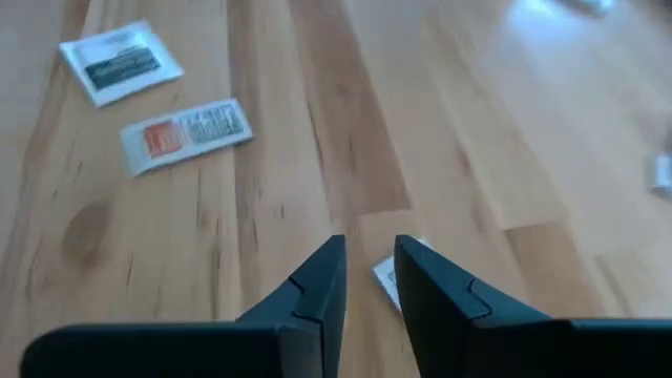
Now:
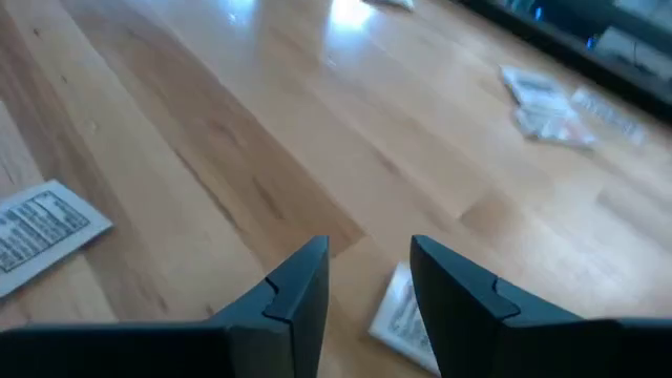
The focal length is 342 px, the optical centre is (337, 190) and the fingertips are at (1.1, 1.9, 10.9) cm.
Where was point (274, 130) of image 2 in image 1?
[385, 105]
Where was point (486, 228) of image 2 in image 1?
[529, 255]
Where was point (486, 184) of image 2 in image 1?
[558, 215]
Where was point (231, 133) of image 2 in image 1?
[350, 97]
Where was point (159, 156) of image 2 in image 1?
[296, 100]
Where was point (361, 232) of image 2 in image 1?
[408, 203]
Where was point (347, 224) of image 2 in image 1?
[400, 193]
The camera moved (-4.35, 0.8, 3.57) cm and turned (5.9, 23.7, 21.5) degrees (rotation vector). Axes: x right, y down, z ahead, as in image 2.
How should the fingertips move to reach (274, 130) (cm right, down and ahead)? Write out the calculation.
In image 1: (385, 105)
Lens distortion: small
With the camera's turn undone = (385, 105) rotated by (-5.9, -23.7, -21.5) degrees = (215, 153)
Shift in x = 215 − 274 = -59 px
Pixels from centre = 215 − 337 = -122 px
Depth = (focal length × move right − pixels from centre × move ahead) ÷ shift = (342 × (-4.35) − (-122) × 3.57) ÷ (-59) = (-1487.7 − (-435.54)) ÷ (-59) = -1052.16 ÷ (-59) = 17.8 cm
Right of the camera = (x − centre x) × depth ÷ focal length = (274 − 337) × 17.8 ÷ 342 = -3.3 cm
Down from the camera = (y − centre y) × depth ÷ focal length = (130 − 190) × 17.8 ÷ 342 = -3.1 cm
Offset = (right, down, depth) − fingertips = (-3.3, -3.1, 17.8) − (1.1, 1.9, 10.9) = (-4.4, -5.0, 6.9) cm
If I closed now, would that point be between the fingertips? no
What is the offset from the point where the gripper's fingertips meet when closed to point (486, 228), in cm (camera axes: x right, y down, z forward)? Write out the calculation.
In image 1: (529, 255)
Lens distortion: small
With the camera's turn undone = (529, 255) rotated by (-5.9, -23.7, -21.5) degrees = (390, 238)
Shift in x = 390 − 486 = -96 px
Pixels from centre = 390 − 337 = 53 px
Depth = (focal length × move right − pixels from centre × move ahead) ÷ shift = (342 × (-4.35) − 53 × 3.57) ÷ (-96) = (-1487.7 − 189.21) ÷ (-96) = -1676.91 ÷ (-96) = 17.5 cm
Right of the camera = (x − centre x) × depth ÷ focal length = (486 − 337) × 17.5 ÷ 342 = 7.6 cm
Down from the camera = (y − centre y) × depth ÷ focal length = (228 − 190) × 17.5 ÷ 342 = 1.9 cm
Offset = (right, down, depth) − fingertips = (7.6, 1.9, 17.5) − (1.1, 1.9, 10.9) = (6.5, 0.0, 6.6) cm
If I closed now, would that point be between the fingertips? no
